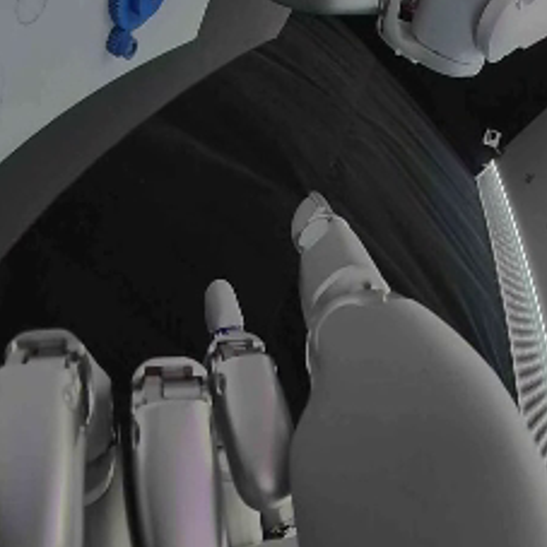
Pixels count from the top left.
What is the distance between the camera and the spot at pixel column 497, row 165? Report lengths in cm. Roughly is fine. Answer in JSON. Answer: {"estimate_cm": 250}
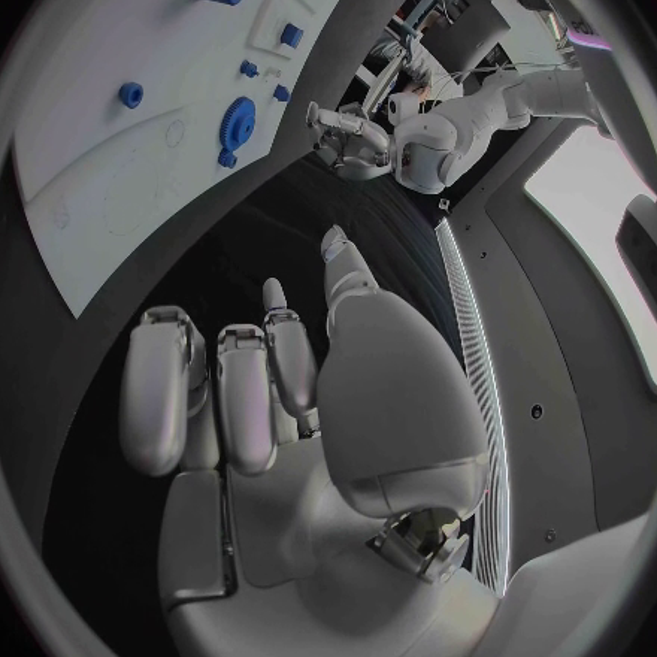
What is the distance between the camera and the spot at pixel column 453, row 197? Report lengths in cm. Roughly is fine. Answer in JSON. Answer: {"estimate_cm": 240}
